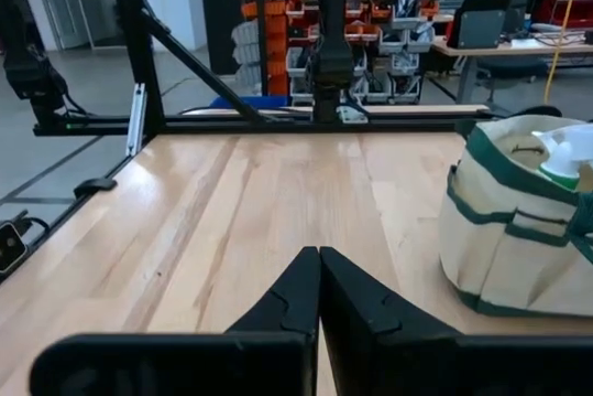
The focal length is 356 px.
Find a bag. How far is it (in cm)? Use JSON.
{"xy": [527, 219], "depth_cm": 25.6}
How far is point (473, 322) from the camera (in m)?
0.314
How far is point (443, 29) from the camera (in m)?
2.151
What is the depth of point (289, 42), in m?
2.454
